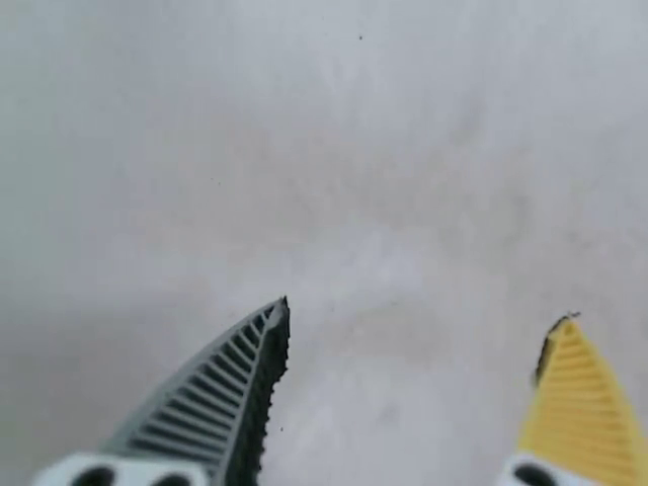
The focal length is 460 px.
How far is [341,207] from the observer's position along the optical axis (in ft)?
0.51

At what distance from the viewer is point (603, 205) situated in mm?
152

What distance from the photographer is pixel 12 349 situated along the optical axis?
0.16 metres

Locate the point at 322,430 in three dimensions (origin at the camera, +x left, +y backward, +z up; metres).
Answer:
(0.001, -0.159, -0.065)

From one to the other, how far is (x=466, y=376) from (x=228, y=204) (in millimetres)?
100

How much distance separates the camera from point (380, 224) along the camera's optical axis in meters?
0.16

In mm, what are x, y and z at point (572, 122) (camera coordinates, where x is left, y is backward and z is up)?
(-82, -152, 41)

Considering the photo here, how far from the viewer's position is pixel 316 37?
6.13 inches

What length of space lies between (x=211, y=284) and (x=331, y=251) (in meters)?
0.04

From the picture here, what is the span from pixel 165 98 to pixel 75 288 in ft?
0.24

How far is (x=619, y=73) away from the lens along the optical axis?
151mm

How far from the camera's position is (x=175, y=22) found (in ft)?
0.52

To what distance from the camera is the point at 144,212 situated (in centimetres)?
16.0

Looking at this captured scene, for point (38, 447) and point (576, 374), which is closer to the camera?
point (576, 374)

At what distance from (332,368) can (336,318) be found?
0.02 meters

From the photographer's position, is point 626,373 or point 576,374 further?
point 626,373

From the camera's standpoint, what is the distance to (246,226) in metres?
0.16

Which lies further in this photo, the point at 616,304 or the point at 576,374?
the point at 616,304

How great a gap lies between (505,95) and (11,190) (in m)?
0.17

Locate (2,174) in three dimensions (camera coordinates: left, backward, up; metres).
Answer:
(0.115, -0.163, 0.025)

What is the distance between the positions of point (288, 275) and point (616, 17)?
13.9cm
